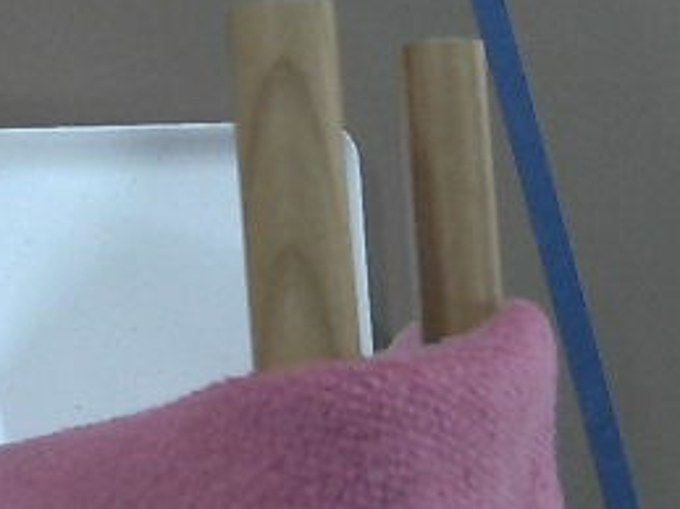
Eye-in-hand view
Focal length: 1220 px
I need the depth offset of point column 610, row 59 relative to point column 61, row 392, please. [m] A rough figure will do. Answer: 0.07m farther.
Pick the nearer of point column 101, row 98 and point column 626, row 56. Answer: Point column 101, row 98, it seems.
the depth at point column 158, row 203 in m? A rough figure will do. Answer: Maybe 0.29m.
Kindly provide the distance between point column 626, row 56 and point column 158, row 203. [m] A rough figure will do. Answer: Best guess: 0.15m.
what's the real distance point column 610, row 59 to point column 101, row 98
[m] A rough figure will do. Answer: Roughly 0.15m.
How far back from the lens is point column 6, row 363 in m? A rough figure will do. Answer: About 0.27m from the camera.
